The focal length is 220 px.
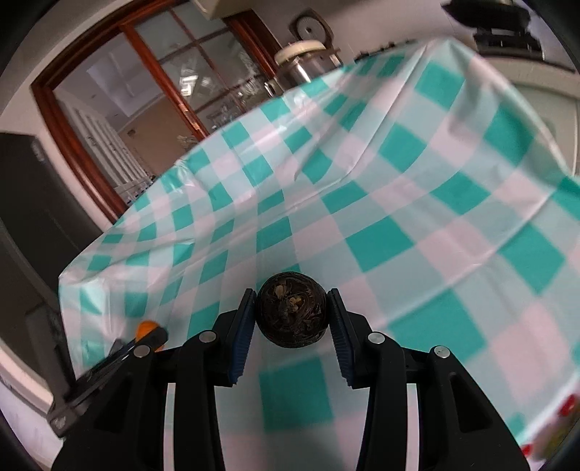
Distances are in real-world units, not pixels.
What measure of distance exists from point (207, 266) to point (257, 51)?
1.610 metres

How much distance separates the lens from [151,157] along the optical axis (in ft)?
11.311

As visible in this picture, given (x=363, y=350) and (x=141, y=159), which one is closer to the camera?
(x=363, y=350)

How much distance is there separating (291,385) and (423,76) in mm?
374

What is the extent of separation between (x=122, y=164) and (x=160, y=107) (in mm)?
2160

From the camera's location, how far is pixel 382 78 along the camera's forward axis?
26.5 cm

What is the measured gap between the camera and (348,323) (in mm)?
90

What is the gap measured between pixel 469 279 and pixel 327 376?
0.131 m

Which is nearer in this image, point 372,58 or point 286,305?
point 286,305

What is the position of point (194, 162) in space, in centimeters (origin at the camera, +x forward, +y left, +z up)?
(48.5, 23.9, 18.7)

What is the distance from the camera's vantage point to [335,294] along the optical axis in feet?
0.365

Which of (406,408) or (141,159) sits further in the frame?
(141,159)

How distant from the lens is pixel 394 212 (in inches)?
8.92

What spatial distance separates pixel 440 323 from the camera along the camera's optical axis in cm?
12.3

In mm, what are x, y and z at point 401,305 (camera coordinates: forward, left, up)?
(151, -83, -50)

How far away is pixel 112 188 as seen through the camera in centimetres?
108.5

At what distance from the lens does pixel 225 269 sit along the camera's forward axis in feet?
1.041

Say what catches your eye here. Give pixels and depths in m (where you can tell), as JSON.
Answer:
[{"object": "cloth", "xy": [398, 203], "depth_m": 0.232}, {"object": "wood-framed glass door", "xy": [144, 90]}, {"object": "dark round wrinkled fruit", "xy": [290, 309], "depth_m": 0.107}]
